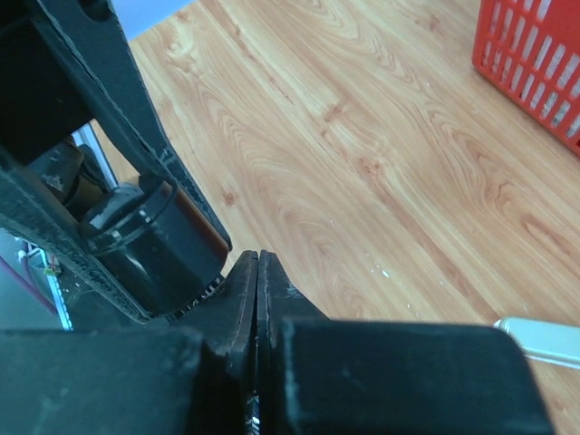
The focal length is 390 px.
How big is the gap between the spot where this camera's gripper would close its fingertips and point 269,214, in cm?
30.8

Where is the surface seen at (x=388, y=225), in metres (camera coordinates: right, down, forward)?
(0.105, 0.008, 0.431)

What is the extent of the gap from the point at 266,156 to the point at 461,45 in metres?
0.280

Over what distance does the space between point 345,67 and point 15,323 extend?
0.528 metres

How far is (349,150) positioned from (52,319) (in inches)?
16.13

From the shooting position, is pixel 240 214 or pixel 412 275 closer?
pixel 412 275

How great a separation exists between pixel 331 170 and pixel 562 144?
24.4 cm

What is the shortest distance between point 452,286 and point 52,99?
0.380 m

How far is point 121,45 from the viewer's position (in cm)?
9.8

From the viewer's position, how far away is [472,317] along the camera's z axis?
38.6 centimetres

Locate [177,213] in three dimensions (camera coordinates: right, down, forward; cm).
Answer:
(-2.5, -0.1, 8.5)

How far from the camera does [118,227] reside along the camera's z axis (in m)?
0.080

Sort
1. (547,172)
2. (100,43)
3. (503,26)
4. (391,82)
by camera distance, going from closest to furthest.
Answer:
(100,43)
(503,26)
(547,172)
(391,82)

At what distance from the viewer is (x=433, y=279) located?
0.404 meters

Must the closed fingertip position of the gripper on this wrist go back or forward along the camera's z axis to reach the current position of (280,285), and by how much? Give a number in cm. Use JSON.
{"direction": "back", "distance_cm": 4.3}

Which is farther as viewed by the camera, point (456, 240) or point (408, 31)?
point (408, 31)

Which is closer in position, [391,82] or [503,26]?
[503,26]

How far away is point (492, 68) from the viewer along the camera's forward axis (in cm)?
44.8

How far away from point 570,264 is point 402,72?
28.1 centimetres

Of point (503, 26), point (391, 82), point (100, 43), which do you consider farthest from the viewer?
point (391, 82)

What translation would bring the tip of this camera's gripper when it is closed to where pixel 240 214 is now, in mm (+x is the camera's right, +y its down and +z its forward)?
(-41, -21, 312)

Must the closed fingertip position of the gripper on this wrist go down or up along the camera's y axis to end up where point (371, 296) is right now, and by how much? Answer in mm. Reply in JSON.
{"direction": "down", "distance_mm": 64}

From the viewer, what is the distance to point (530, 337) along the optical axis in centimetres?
33.7

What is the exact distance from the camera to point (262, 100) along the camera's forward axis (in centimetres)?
51.8

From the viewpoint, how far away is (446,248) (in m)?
0.413

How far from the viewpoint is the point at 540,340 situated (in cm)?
33.5

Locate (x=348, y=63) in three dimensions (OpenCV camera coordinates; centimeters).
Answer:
(7.6, -20.2, 51.7)
